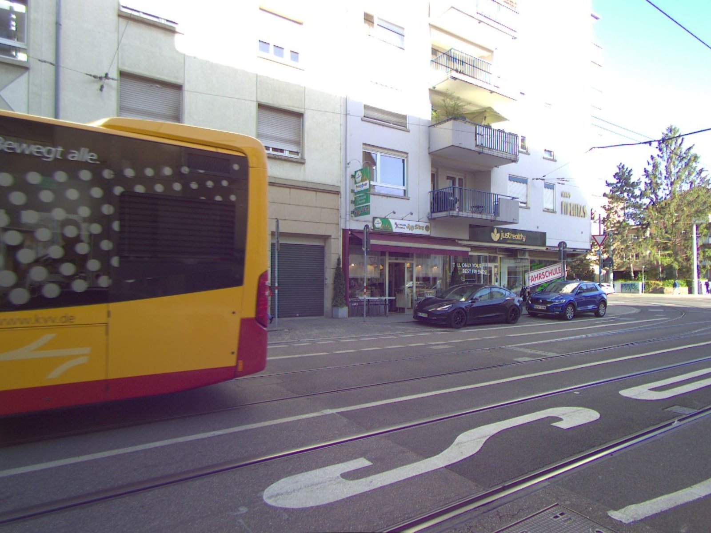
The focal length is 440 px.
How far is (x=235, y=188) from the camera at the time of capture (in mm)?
4838

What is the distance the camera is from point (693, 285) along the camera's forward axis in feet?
172

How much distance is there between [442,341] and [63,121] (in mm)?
8386

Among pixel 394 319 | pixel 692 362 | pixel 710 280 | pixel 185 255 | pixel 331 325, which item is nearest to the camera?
pixel 185 255

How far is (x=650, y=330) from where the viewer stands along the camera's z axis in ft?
40.0

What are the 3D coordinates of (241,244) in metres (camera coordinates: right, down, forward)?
(-1.30, -0.24, 5.02)

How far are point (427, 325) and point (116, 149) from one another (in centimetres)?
1136

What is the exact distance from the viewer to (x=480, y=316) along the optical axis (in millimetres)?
15524

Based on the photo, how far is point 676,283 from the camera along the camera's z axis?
52845 millimetres

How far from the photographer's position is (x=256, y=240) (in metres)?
5.07

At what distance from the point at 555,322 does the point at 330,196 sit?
360 inches

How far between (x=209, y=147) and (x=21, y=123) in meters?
1.62

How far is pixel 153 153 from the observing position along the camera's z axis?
437 cm

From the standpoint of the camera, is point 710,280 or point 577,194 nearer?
point 577,194

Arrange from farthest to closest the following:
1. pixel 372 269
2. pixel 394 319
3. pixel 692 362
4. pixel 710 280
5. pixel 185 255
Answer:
1. pixel 710 280
2. pixel 372 269
3. pixel 394 319
4. pixel 692 362
5. pixel 185 255

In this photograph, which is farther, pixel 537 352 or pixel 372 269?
pixel 372 269

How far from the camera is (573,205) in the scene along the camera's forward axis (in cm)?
2537

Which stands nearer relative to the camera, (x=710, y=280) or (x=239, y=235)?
(x=239, y=235)

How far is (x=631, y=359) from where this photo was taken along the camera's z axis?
7.83m

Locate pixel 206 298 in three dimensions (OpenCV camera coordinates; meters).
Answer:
(-1.58, 0.33, 4.65)

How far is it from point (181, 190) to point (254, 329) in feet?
5.34

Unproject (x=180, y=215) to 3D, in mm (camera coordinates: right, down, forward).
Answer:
(-1805, -506, 4526)

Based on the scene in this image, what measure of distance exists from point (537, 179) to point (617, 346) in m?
16.0
